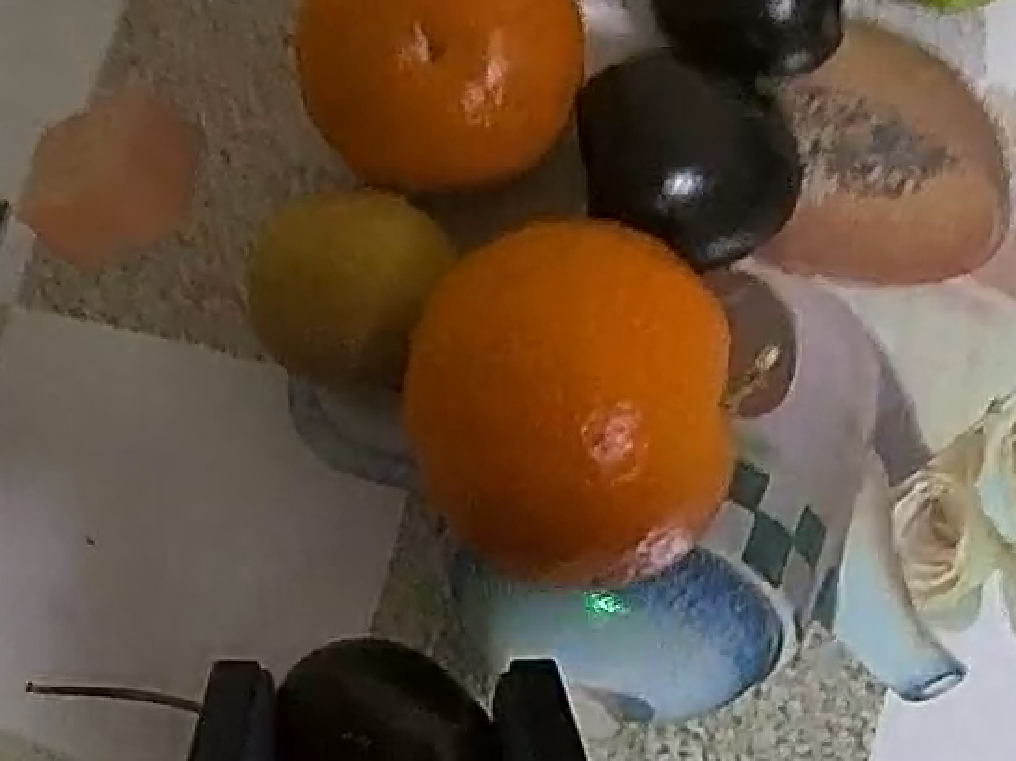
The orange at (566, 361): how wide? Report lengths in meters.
0.034 meters, roughly.
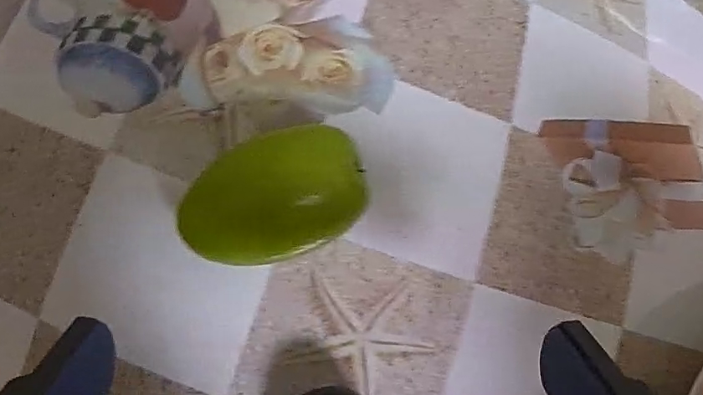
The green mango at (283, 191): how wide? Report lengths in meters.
0.035 meters, roughly.
